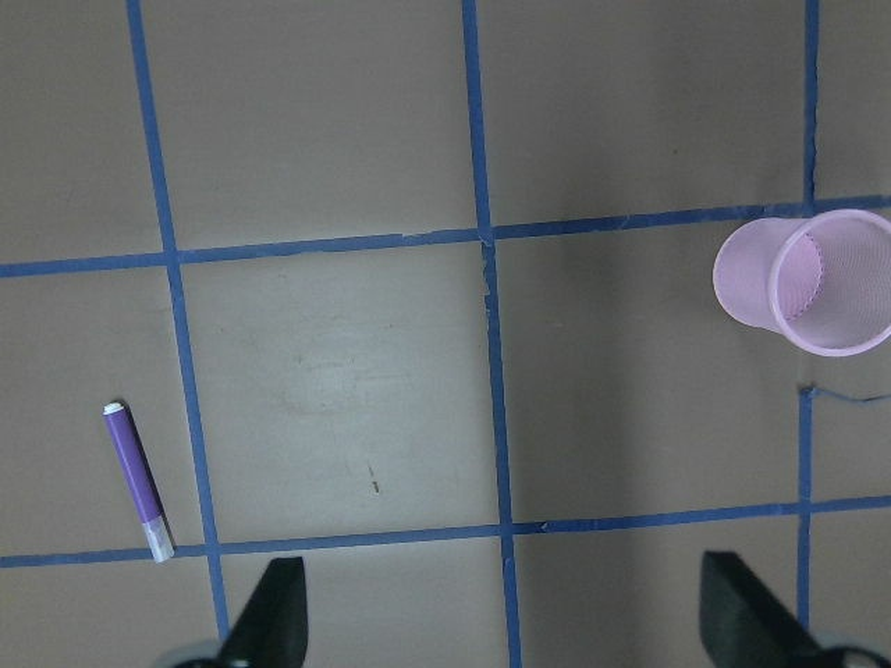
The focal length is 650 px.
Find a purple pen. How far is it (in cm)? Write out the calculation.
Pixel: (138, 479)
Endpoints: (113, 403), (167, 558)
Size in pixels = √((167 - 113)² + (558 - 403)²) = 164 px
Actual size ≈ 13.3 cm
Depth = focal length × actual size / size in pixels = 650 × 13.3 / 164 = 52.7 cm
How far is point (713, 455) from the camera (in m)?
0.513
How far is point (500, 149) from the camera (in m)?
0.475
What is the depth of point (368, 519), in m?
0.524
